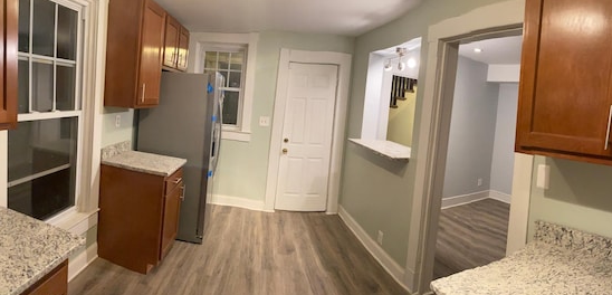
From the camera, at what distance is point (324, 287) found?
2.65 metres

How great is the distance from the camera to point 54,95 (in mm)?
2410

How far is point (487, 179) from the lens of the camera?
5.75 m

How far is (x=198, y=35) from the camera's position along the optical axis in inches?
172

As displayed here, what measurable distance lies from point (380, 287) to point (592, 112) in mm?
2055

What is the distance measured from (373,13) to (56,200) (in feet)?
9.03

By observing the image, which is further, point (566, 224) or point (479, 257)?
point (479, 257)

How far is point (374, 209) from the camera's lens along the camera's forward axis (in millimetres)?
3364

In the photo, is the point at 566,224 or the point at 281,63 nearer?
the point at 566,224

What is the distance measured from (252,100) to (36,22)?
7.66 feet

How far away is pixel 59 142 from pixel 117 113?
543 mm

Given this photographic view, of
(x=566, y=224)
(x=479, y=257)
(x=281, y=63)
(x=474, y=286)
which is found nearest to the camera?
(x=474, y=286)

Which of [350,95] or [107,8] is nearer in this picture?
[107,8]

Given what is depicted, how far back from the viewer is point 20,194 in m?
2.22

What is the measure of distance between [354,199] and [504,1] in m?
2.50

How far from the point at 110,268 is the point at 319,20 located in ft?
8.92

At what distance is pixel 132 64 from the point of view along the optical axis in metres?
2.68

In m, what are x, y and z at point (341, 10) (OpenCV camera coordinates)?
(0.30, -1.13, 3.06)

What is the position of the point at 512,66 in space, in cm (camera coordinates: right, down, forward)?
(284, -111, 497)

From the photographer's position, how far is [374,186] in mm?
3413

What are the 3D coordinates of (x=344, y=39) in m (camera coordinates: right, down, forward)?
(0.45, -1.25, 4.28)

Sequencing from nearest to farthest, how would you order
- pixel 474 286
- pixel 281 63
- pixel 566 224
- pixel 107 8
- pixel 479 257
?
pixel 474 286
pixel 566 224
pixel 107 8
pixel 479 257
pixel 281 63

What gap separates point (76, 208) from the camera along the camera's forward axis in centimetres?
268
